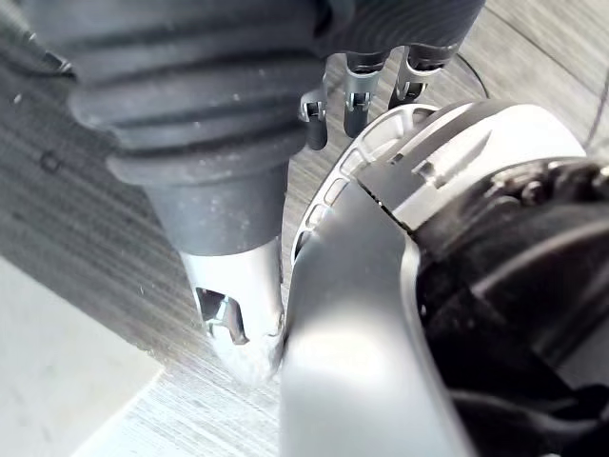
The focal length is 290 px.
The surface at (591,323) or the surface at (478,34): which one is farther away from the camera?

the surface at (478,34)

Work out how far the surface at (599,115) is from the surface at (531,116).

69.8 cm

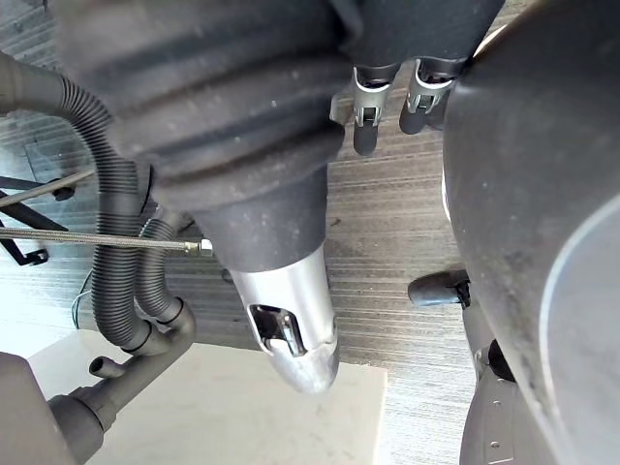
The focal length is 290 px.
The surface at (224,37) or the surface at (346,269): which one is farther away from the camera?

the surface at (346,269)

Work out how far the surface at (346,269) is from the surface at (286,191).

63.0 cm

